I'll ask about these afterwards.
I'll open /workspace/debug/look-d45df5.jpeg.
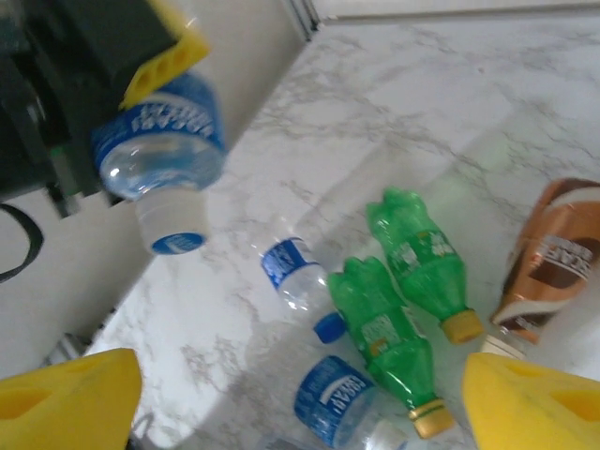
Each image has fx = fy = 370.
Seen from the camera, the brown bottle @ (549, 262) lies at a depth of 282 mm.
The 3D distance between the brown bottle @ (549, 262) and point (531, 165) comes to 144 mm.
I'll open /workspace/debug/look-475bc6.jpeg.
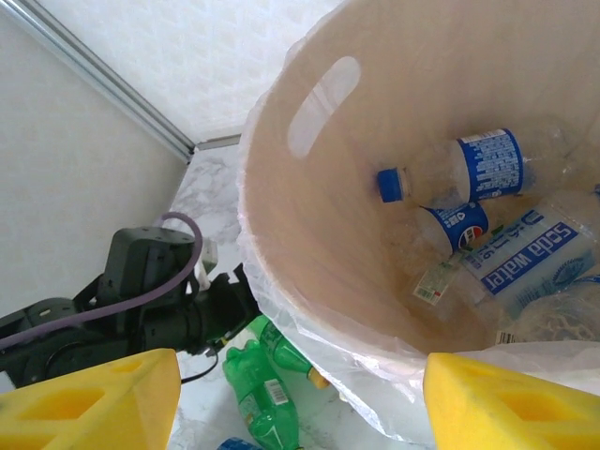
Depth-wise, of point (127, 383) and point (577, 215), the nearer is point (127, 383).
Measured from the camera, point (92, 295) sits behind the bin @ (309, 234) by 69 mm.
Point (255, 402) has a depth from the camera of 411 mm.
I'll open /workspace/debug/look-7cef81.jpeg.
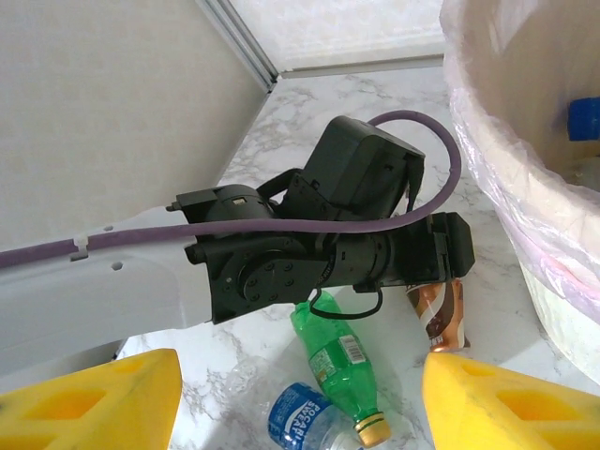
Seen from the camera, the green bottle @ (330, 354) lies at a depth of 372 mm.
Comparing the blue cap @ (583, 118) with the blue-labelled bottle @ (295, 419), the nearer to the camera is the blue cap.
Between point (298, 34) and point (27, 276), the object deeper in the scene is point (298, 34).
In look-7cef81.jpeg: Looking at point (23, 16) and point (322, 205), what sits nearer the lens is point (322, 205).
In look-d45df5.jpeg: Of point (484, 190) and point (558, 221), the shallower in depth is point (558, 221).
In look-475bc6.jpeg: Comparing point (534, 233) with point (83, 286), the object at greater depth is point (83, 286).
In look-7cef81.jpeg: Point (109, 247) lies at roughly 189 mm from the camera.
